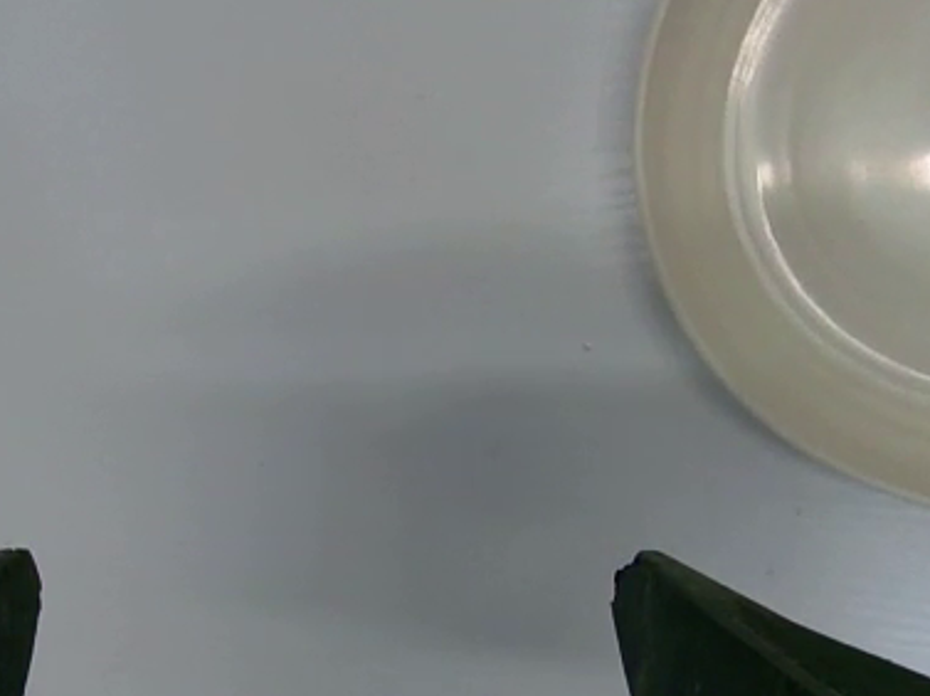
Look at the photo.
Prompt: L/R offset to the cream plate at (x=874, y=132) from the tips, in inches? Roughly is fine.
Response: right 6 in

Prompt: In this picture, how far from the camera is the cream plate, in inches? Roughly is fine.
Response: 10 in

